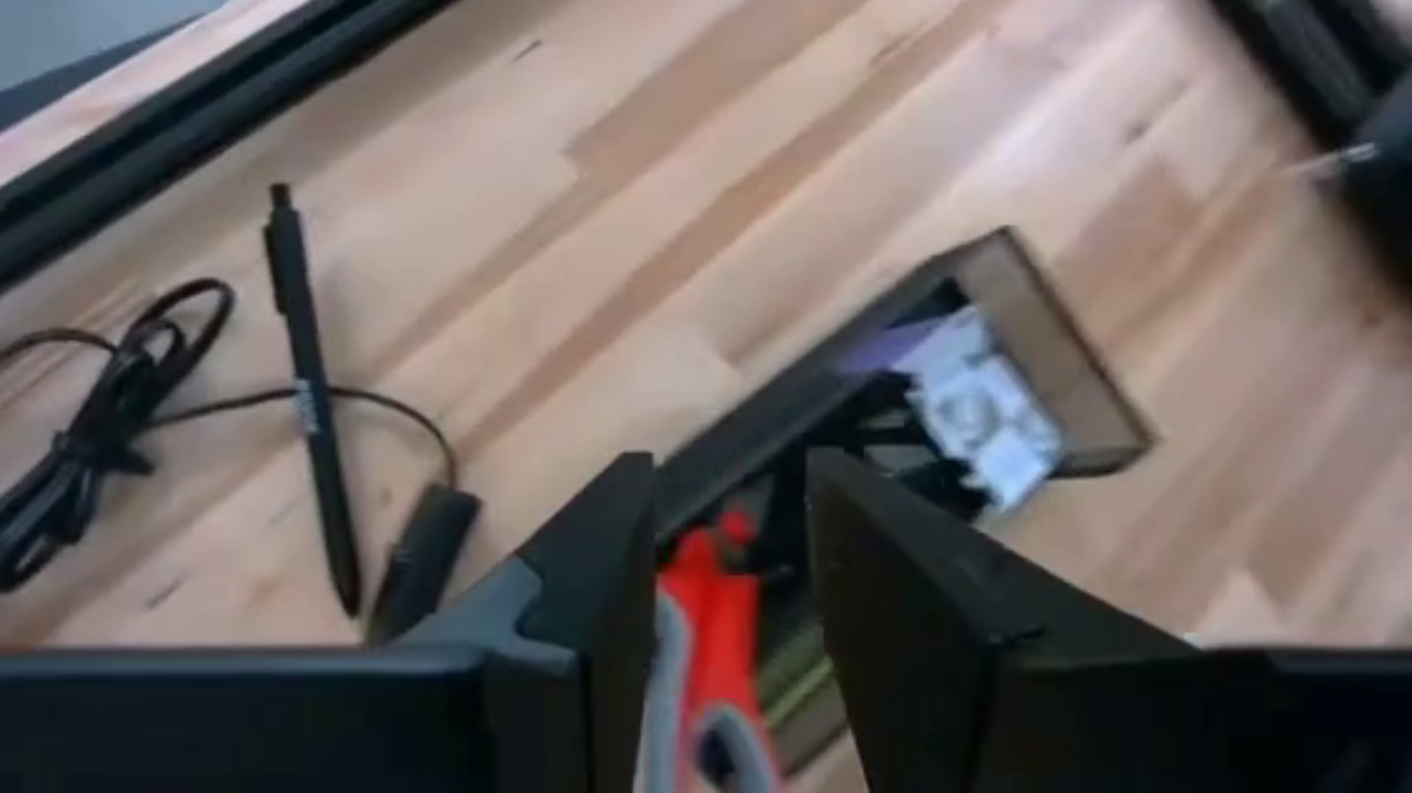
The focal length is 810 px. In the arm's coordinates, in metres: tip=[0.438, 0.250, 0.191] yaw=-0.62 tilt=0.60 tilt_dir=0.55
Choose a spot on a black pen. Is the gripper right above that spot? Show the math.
Black pen: pixel (281, 233)
Going straight down, the gripper lands at: (561, 504)
Gap right in the picture ~ -0.101 m
Gap up in the picture ~ 0.090 m
Picture right, in the arm's axes = (cos(yaw), sin(yaw)) = (cos(-0.62), sin(-0.62)) = (0.814, -0.581)
Picture up, in the arm's axes = (-sin(yaw), cos(yaw)) = (0.581, 0.814)
Move = gap right * picture right + gap up * picture up = -0.101 * (0.814, -0.581) + 0.090 * (0.581, 0.814) = (-0.030, 0.132) m
Target = tip + move = (0.438, 0.250) + (-0.030, 0.132) = (0.408, 0.382) m
Length of the move = sqrt((-0.030)**2 + 0.132**2) = 0.135 m
Lined up (within 0.02 m)? 0.135 >= 0.02, so no
